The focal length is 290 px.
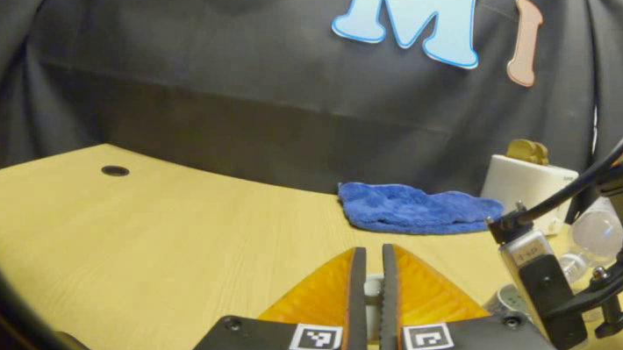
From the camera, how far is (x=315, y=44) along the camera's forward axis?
1.825 feet

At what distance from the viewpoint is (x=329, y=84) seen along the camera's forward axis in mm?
585

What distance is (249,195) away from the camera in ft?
1.80

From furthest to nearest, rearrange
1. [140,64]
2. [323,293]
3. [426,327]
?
1. [140,64]
2. [323,293]
3. [426,327]

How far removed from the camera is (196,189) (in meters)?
0.50

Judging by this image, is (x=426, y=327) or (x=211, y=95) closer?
(x=426, y=327)

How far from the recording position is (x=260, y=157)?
24.36 inches

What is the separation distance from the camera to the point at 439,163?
66.3 cm

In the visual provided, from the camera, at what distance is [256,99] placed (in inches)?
22.79

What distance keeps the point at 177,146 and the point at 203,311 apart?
49.1cm

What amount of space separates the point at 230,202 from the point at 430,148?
19.16 inches

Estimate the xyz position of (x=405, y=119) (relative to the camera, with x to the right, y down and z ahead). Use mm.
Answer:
(222, -147, 624)

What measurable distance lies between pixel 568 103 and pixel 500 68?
1.227 ft

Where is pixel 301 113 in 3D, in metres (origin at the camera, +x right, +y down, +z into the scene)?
(-0.024, -0.150, 0.597)

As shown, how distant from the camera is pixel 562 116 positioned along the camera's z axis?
2.177ft

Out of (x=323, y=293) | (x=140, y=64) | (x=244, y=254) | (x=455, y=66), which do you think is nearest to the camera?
(x=323, y=293)

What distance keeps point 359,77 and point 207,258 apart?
513 millimetres

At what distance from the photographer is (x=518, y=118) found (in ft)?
2.16

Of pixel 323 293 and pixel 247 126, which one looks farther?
pixel 247 126

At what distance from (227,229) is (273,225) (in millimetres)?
76

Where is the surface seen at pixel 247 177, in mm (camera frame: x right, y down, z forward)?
(-148, 10, 633)

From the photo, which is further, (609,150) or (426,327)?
(609,150)

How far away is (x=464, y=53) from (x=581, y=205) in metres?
0.80
